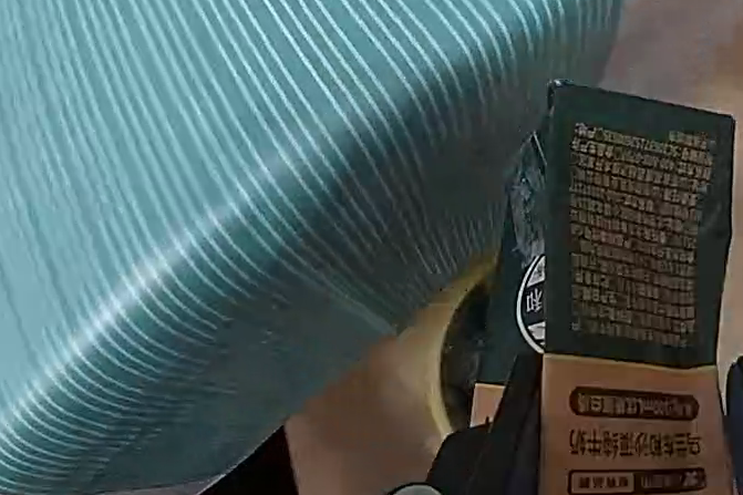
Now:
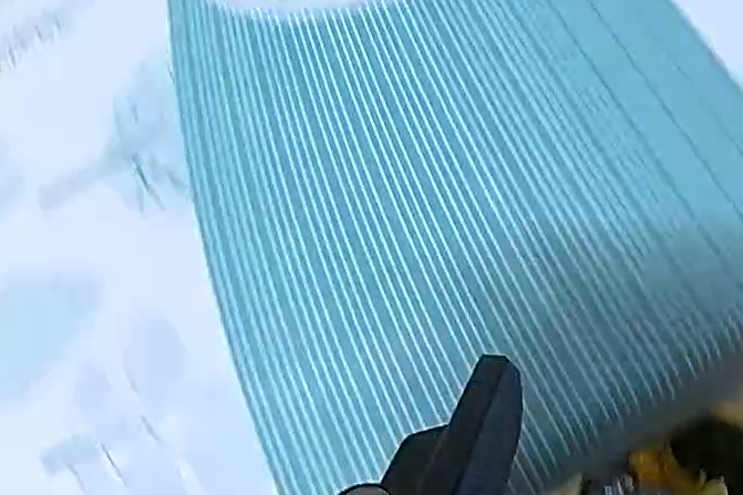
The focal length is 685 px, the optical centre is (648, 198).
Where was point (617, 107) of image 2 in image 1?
out of view
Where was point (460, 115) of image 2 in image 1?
out of view
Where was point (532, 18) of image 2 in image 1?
out of view
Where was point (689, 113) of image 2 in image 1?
out of view
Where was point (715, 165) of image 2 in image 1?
out of view
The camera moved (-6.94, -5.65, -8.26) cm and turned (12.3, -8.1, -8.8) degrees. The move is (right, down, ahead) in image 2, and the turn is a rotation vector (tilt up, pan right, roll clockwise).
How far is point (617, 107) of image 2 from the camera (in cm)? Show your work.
In image 1: out of view, so can't triangulate
Depth by eye ≈ 31.8 cm
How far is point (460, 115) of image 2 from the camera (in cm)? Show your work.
In image 1: out of view, so can't triangulate
Depth by eye ≈ 30.5 cm
